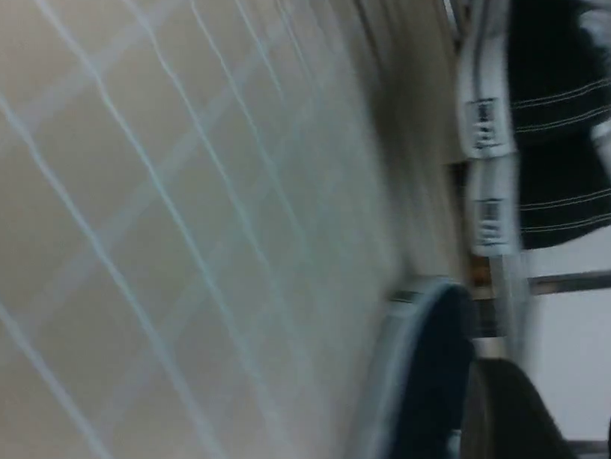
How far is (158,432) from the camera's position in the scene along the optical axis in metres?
0.244

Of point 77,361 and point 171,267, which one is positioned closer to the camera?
point 77,361

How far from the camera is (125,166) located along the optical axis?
226 mm

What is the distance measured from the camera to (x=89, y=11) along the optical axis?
0.209m

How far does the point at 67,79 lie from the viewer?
19.7cm

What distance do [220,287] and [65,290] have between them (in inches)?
3.73

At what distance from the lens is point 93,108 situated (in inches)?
8.22

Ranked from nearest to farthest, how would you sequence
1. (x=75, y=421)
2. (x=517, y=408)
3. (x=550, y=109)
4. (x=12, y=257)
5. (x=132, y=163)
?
(x=517, y=408)
(x=12, y=257)
(x=75, y=421)
(x=132, y=163)
(x=550, y=109)

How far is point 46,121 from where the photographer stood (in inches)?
7.39

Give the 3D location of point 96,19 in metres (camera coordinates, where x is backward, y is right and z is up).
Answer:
(-0.212, -0.065, 0.065)

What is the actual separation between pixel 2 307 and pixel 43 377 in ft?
0.092

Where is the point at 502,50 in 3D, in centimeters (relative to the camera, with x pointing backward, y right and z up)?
(-38.2, 11.0, 10.0)

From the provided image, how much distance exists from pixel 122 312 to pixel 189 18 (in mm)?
121

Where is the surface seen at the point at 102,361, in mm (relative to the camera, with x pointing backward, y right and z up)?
(-216, -65, -42)

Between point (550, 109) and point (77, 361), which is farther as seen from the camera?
point (550, 109)

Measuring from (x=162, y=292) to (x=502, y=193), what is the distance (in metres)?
0.220

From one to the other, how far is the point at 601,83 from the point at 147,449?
0.975ft

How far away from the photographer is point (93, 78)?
0.209m

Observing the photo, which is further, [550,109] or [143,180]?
[550,109]

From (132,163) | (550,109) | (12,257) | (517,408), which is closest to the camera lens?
(517,408)

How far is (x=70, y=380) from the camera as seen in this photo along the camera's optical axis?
201 millimetres

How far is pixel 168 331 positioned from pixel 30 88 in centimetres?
10.6

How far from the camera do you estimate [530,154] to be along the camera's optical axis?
39.7 cm
